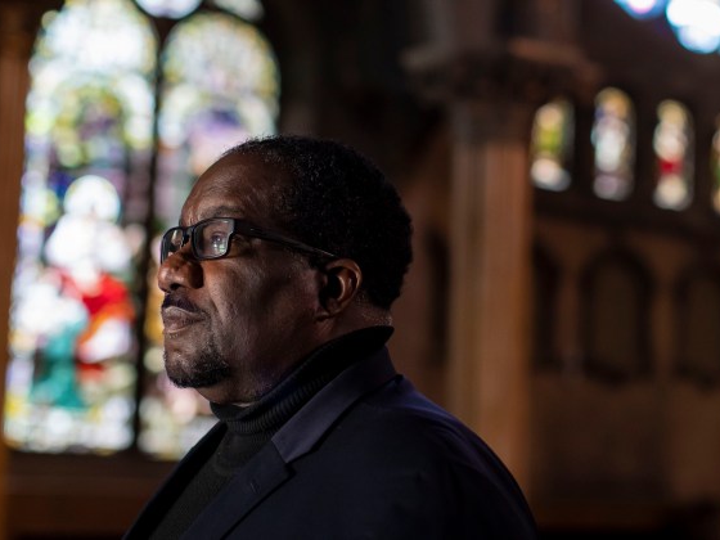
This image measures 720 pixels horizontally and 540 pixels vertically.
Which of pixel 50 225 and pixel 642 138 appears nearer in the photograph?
pixel 50 225

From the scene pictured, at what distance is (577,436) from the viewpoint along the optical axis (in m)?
11.4

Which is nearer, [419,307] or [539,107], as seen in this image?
[539,107]

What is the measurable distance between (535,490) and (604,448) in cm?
92

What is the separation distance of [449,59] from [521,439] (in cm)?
219

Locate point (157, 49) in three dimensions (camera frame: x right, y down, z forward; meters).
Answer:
(-1.48, -1.61, 10.04)

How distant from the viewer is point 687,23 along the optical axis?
12.4 m

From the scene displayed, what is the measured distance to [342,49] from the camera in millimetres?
10343

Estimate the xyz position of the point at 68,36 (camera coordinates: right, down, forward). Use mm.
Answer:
(-2046, -1639, 9651)

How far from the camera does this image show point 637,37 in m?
12.1

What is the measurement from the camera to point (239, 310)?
1.51m

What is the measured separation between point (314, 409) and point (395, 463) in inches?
6.0

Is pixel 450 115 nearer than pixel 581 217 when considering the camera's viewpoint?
Yes

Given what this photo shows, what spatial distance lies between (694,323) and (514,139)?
4866mm

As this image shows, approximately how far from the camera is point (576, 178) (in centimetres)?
1160

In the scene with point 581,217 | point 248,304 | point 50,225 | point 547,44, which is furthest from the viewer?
point 581,217

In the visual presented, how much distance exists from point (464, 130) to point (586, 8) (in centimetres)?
436

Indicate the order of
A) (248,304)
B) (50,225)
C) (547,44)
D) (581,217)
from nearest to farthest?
(248,304) → (547,44) → (50,225) → (581,217)

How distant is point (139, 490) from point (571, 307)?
4.16 metres

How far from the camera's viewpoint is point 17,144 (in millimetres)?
6560

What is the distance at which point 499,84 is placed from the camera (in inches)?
308

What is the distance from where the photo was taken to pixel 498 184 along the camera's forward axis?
25.8 feet

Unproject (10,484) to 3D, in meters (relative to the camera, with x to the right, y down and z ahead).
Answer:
(-2.24, 1.37, 8.81)
